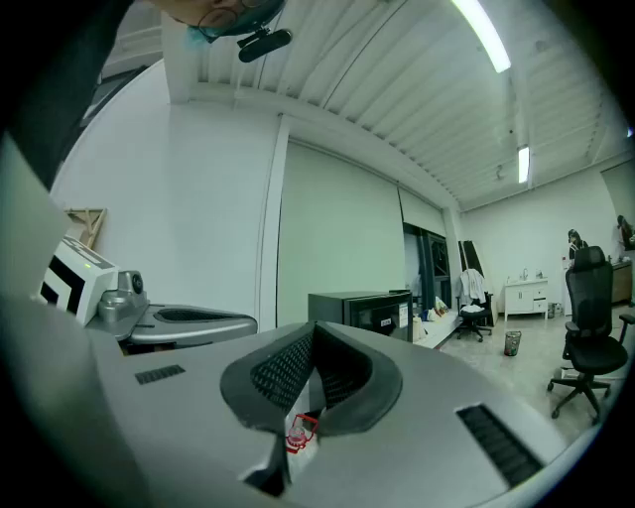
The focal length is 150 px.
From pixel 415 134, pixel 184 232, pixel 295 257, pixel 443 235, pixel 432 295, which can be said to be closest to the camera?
pixel 184 232

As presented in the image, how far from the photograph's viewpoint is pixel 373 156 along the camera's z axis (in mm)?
1670

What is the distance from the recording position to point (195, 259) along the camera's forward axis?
0.777 meters

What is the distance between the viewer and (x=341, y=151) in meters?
1.629

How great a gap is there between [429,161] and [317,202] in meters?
2.153

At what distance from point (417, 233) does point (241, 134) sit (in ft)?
9.420

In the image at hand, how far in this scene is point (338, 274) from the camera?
53.53 inches

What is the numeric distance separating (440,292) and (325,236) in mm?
2678

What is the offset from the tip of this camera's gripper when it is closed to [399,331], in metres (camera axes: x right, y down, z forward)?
(0.378, 0.315, 0.478)

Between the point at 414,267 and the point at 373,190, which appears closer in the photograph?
the point at 373,190

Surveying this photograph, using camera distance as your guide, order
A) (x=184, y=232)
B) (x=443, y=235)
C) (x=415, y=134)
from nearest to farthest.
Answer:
(x=184, y=232)
(x=415, y=134)
(x=443, y=235)

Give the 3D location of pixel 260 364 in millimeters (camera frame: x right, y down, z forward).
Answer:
(-26, 50, 55)

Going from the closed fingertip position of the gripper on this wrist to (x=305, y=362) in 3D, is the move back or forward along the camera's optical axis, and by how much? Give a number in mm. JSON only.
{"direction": "back", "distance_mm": 23}

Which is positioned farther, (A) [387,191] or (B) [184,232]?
(A) [387,191]

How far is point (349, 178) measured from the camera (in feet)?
5.416

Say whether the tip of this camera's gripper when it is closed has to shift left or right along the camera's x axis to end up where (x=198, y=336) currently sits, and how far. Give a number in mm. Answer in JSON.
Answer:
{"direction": "left", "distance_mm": 80}

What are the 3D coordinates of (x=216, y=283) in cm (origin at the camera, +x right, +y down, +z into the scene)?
(-62.9, 19.9, 81.7)

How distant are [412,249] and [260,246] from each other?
2.381 meters

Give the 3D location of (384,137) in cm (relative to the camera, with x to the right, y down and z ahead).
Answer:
(89.9, -154.3, 163.5)

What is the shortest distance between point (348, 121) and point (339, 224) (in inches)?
51.97

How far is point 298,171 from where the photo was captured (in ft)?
4.476

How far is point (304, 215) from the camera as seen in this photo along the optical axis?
4.282 feet

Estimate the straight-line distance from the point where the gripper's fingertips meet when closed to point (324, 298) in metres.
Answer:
0.595

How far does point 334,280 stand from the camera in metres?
1.328

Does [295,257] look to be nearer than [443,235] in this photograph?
Yes

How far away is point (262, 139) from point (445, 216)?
3.731 meters

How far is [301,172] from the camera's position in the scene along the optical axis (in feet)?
4.517
